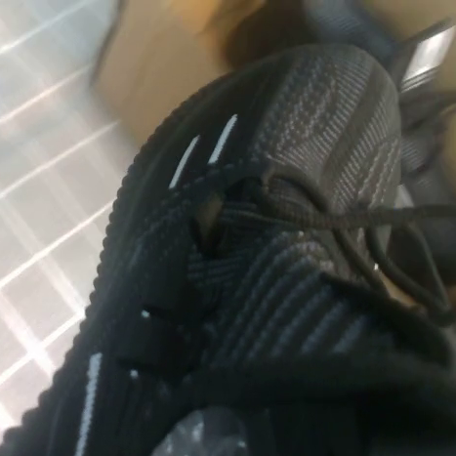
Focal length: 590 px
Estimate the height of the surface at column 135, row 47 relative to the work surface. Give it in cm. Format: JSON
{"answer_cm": 8.3}

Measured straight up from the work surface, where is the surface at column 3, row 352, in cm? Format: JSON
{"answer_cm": 0.0}

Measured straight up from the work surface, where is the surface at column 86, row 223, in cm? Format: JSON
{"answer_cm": 0.0}

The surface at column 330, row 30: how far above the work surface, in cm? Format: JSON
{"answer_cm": 7.8}

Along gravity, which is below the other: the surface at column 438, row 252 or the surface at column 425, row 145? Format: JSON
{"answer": "surface at column 438, row 252"}

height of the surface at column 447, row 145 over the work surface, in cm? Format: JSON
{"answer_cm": 5.4}

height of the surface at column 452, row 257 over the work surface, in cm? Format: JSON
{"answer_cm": 4.8}

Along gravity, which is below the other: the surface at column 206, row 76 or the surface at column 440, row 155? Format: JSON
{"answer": "surface at column 440, row 155"}

